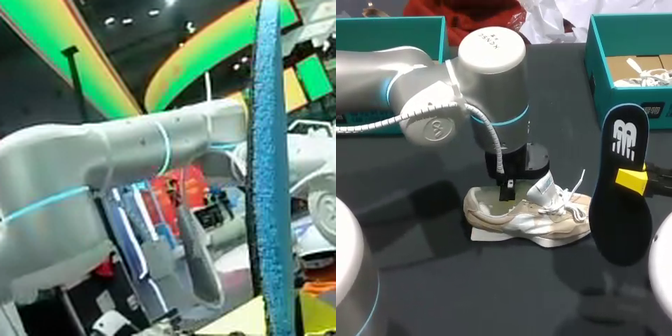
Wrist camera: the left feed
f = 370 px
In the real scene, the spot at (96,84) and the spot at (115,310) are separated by 6.20 m, point to point.
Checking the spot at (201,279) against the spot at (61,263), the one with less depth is the spot at (61,263).
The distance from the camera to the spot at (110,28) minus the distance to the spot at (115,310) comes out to 4.98 m.
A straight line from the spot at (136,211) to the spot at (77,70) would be 3.17 m long.
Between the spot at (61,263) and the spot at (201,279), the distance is 3.91 m.
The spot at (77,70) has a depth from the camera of 7.54 m.
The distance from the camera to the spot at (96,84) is 7.87 m.
